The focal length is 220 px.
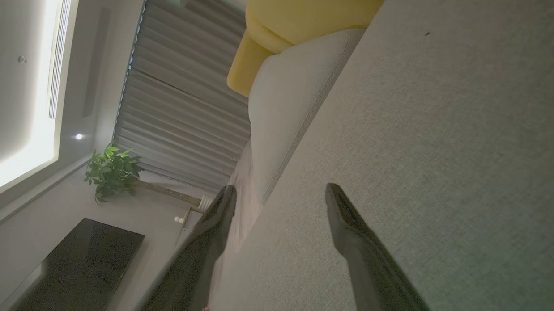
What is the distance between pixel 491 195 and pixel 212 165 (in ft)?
13.953

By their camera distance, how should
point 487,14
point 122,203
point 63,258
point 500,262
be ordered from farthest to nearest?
1. point 122,203
2. point 63,258
3. point 487,14
4. point 500,262

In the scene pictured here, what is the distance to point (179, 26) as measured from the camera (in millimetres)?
3329

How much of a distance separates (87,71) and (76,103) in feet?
1.546

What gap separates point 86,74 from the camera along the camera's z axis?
3.012m

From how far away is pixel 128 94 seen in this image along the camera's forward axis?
3568 mm

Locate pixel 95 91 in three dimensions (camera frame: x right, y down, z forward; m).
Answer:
(-2.724, -0.962, 3.303)

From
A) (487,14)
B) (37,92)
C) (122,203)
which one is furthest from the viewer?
(122,203)

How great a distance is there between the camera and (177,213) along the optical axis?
335.9 centimetres

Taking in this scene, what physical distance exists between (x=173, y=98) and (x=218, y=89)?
756 millimetres

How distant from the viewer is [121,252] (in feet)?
7.852

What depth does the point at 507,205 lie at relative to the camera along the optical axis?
0.109 meters

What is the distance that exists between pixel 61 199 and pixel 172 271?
148.64 inches

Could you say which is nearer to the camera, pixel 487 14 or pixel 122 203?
pixel 487 14

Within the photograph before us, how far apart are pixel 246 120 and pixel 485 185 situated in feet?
12.698

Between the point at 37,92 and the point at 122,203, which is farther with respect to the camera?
the point at 122,203

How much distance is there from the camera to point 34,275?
1826mm

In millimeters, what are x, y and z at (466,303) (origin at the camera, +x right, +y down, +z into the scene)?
(100, 78, 104)

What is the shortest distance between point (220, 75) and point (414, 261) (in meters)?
3.864

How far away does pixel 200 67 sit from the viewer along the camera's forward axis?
3552 millimetres

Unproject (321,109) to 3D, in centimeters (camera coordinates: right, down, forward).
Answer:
(8.3, -8.6, 41.7)

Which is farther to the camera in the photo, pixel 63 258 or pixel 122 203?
pixel 122 203

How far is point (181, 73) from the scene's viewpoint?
3554mm
